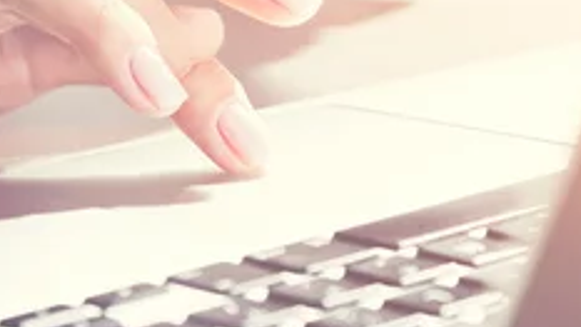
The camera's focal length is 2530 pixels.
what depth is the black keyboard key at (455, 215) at Somewhere near 559 millimeters.
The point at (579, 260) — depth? About 390 millimeters from the camera.
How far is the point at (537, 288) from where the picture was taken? Somewhere near 391 millimeters.
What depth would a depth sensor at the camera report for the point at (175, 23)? Approximately 726 millimeters.
